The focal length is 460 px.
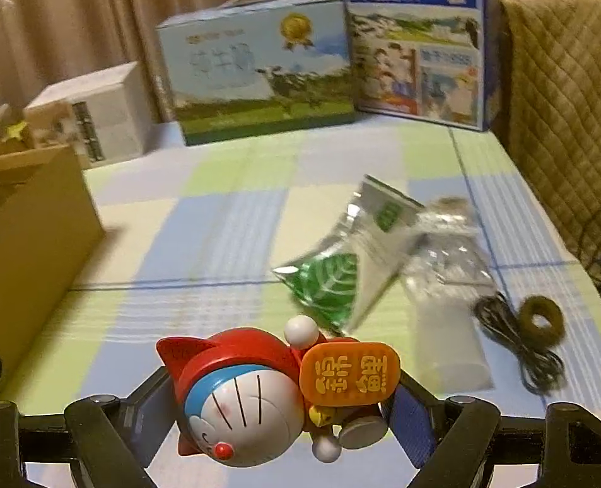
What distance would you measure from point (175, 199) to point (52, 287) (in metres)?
0.213

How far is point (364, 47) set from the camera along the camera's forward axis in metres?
0.693

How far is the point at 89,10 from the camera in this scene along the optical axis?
1.474 m

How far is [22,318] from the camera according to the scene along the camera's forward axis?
0.399m

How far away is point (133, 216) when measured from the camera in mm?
589

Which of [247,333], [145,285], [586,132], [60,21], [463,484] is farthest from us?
[60,21]

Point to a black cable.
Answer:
(516, 339)

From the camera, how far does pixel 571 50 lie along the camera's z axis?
659 mm

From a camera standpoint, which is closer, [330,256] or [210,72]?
[330,256]

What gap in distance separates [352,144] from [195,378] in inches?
23.12

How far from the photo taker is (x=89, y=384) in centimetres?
36.8

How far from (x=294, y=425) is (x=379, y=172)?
0.508 metres

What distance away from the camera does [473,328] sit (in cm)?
35.9

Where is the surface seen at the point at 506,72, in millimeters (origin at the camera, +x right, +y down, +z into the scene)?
(342, -285, 688)

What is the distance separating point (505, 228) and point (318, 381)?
1.368ft

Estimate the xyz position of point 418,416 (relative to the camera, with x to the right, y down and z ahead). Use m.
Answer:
(0.029, 0.041, 0.106)

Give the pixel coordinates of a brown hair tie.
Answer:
[542,317]

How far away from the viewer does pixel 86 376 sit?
1.231 feet

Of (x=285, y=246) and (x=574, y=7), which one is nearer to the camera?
(x=285, y=246)

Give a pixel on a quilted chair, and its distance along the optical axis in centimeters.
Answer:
(592, 93), 68.8 centimeters
